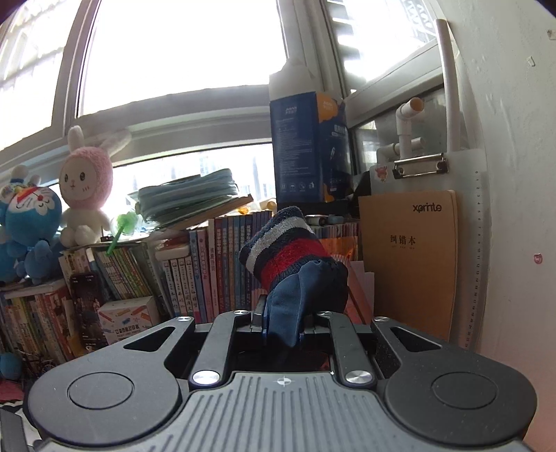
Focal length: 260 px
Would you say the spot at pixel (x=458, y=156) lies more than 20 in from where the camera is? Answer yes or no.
no

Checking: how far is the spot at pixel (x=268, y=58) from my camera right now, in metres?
roughly 0.588 m

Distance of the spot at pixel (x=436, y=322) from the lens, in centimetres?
roughly 32.0 cm

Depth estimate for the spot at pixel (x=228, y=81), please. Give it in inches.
roughly 22.2 in

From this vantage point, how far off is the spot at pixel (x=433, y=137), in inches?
roughly 11.9 in

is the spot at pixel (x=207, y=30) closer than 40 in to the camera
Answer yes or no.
yes

